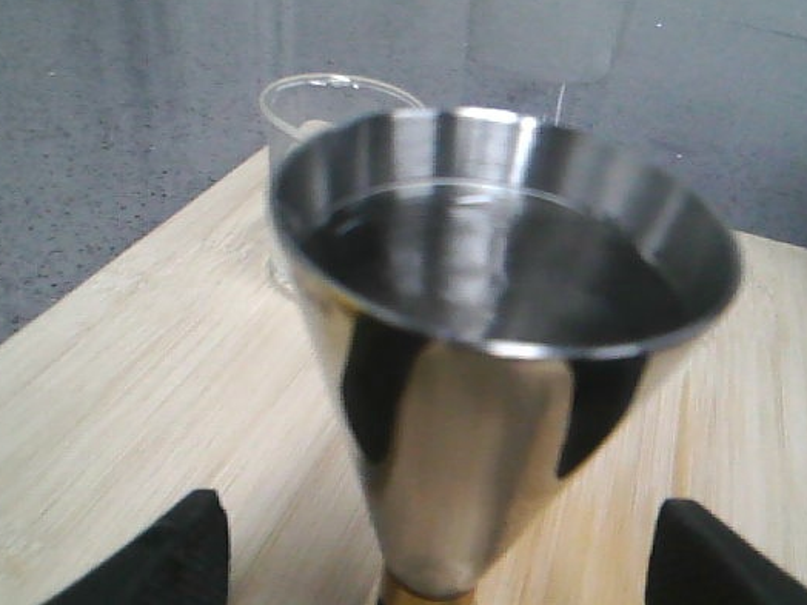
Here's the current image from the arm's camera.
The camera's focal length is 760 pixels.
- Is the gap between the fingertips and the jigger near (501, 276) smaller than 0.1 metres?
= yes
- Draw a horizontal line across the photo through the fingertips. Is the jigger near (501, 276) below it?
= no
